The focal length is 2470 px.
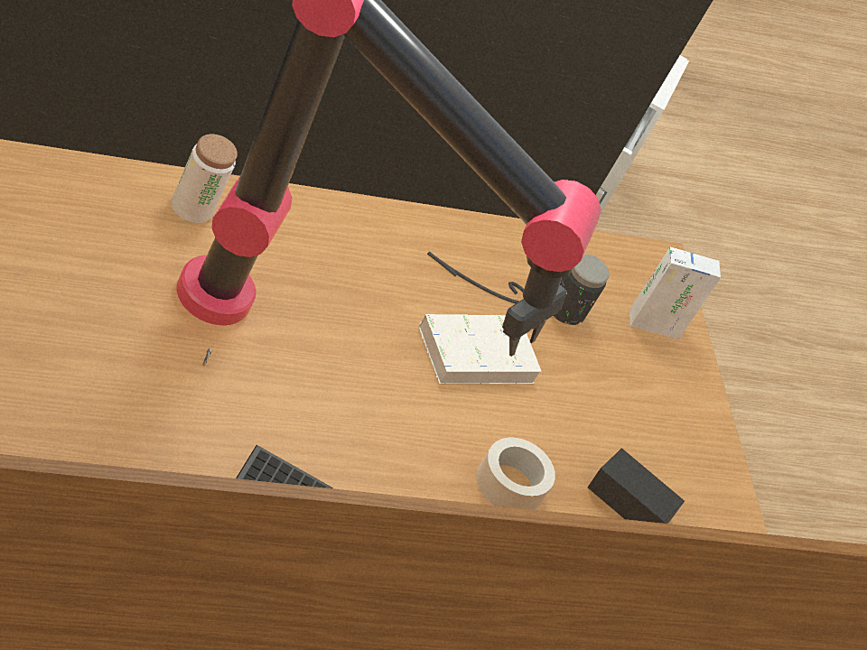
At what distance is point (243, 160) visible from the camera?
14.724ft

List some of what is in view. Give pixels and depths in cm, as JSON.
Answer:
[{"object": "book", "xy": [476, 350], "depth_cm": 391.7}, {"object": "jar", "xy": [204, 178], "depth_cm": 383.8}]

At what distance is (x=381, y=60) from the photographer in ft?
11.154

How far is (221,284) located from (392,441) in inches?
13.88

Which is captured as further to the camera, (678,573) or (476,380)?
(476,380)

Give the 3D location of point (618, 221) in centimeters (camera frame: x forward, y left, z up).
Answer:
(573.7, -42.9, 24.0)

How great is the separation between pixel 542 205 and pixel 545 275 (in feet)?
0.393

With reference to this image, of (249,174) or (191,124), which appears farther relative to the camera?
(191,124)

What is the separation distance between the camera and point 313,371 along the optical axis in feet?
12.472

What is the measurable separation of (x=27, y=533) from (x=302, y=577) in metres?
0.360

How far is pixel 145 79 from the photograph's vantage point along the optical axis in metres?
4.296

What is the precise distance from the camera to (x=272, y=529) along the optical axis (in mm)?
2973

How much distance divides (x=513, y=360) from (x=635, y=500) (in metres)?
0.309

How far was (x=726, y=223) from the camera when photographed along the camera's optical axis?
5.881 metres

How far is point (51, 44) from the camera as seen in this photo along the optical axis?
4.199 meters

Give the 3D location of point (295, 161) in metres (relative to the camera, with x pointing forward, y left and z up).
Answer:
(3.593, 0.201, 0.239)

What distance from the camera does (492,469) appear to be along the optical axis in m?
3.738

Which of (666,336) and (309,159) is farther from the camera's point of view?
(309,159)
